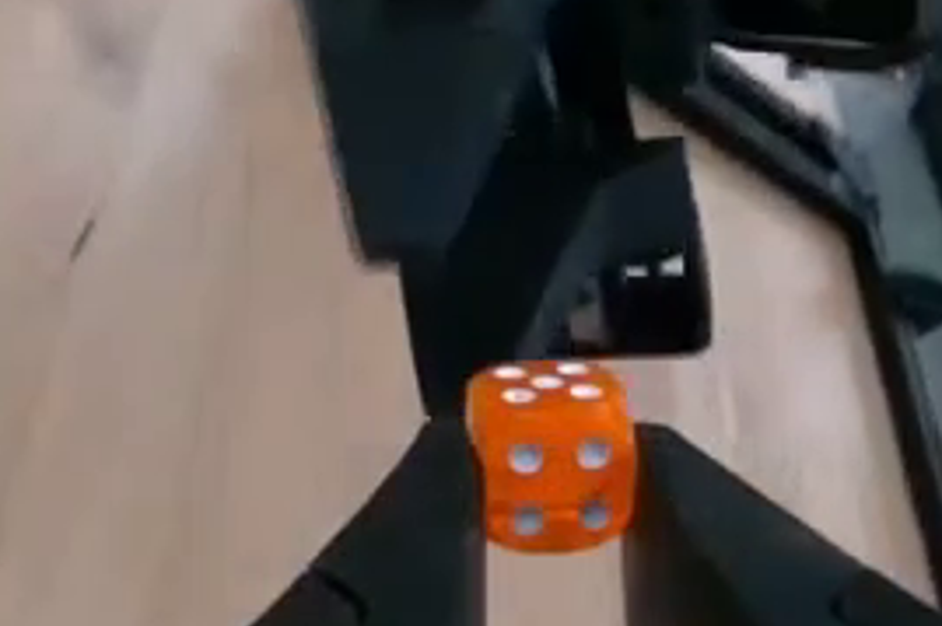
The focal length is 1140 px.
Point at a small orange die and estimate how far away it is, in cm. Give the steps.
Pixel: (558, 463)
Edge pixels: (553, 361), (553, 550)
Size in the image = 550 − 361 = 189 px
Real size ≈ 1.7 cm
Distance = focal length × real size / size in the image = 1140 × 1.7 / 189 = 10.3 cm
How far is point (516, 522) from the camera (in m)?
0.100
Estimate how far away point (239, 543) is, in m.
0.357
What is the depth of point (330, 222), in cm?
45.9
